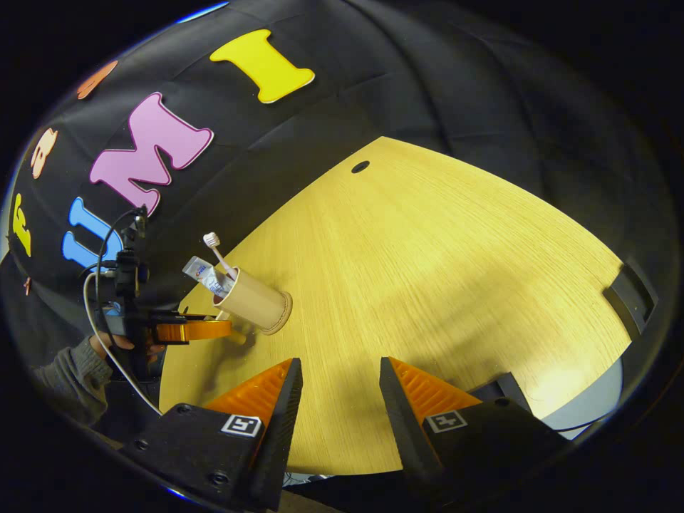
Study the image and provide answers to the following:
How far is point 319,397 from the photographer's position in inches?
8.22

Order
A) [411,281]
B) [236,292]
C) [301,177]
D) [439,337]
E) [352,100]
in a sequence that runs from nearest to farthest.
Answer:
[439,337], [411,281], [236,292], [352,100], [301,177]

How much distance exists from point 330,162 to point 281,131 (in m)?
0.190

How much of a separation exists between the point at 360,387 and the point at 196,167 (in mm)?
688

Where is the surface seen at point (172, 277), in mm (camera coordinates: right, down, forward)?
(-671, 90, 717)

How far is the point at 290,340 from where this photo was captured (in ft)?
0.975

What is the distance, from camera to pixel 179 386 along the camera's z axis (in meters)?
0.422

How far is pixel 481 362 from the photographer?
14.0cm

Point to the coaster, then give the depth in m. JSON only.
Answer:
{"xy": [283, 320], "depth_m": 0.330}

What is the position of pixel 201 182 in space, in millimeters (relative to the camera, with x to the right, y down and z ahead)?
(-405, -250, 544)

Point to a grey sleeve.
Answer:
(75, 367)

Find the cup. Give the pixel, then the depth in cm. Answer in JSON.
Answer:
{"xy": [253, 302], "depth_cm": 31.1}

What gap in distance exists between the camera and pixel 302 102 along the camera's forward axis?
0.480m

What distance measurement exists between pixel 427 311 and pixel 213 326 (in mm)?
297

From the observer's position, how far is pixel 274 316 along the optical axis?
1.094 ft

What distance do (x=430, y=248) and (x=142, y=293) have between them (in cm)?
106.9

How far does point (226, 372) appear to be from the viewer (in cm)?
33.5

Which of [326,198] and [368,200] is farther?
[326,198]

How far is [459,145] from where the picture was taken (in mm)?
478

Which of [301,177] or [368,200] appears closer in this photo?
[368,200]
